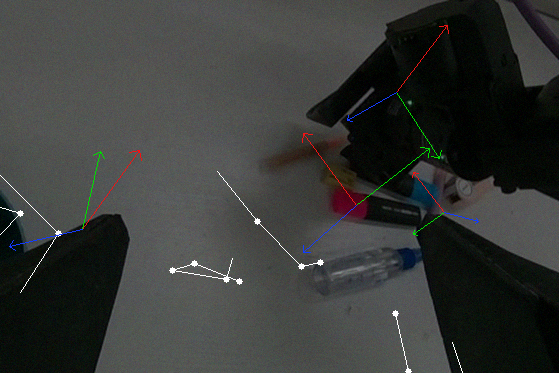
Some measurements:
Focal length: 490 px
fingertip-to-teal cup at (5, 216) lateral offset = Left: 17.4 cm.
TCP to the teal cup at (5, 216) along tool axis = 9.1 cm.
